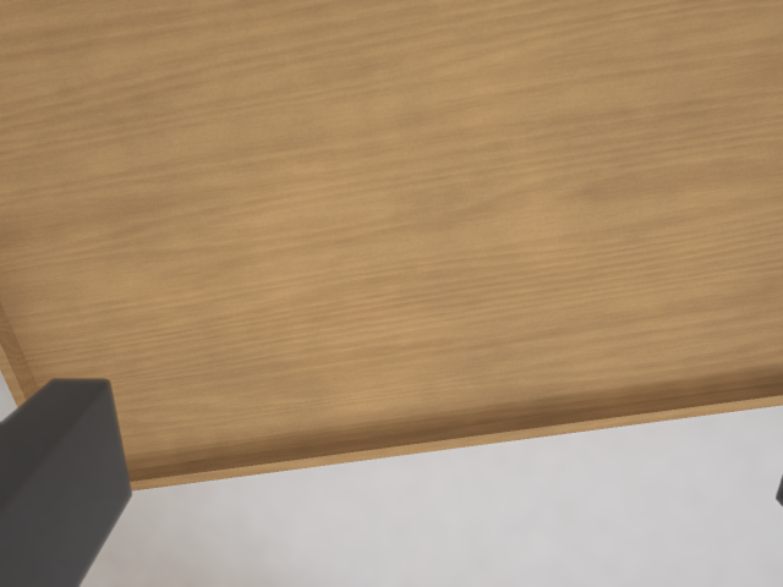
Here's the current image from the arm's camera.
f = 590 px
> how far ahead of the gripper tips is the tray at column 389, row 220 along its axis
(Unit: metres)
The along-axis distance from the fingertips to the tray at column 389, row 220 works out to 0.120 m.
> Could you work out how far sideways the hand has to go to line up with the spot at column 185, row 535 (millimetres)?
To be in line with the spot at column 185, row 535, the fingertips should slide 94 mm to the left.
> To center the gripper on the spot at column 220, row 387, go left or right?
The side of the gripper that the spot at column 220, row 387 is on is the left.
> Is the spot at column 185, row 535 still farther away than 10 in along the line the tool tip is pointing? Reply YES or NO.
NO.
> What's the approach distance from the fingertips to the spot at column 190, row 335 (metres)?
The forward distance from the fingertips along the gripper's pointing direction to the spot at column 190, row 335 is 0.121 m.
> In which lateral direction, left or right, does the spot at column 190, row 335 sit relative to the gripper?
The lateral correction needed for the spot at column 190, row 335 is to the left.
